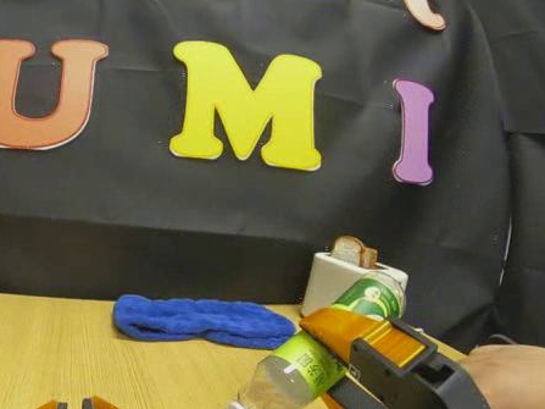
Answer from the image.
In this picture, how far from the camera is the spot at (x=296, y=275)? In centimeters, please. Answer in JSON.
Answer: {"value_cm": 87.6}
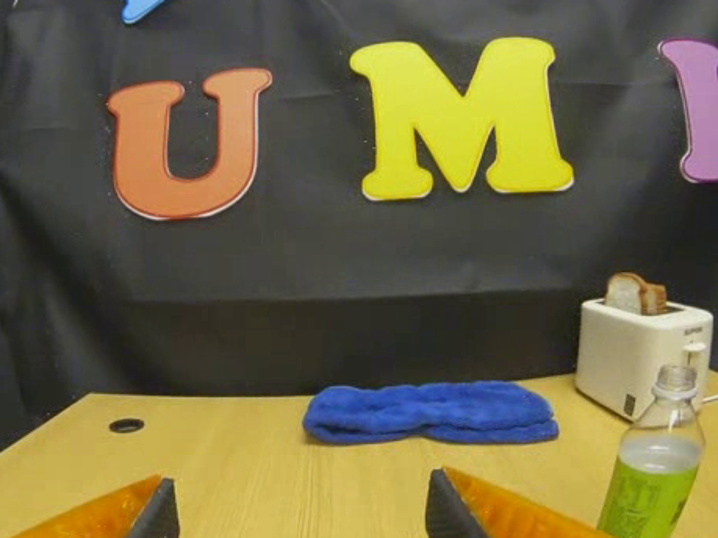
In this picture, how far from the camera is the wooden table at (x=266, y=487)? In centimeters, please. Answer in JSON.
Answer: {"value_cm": 48.2}
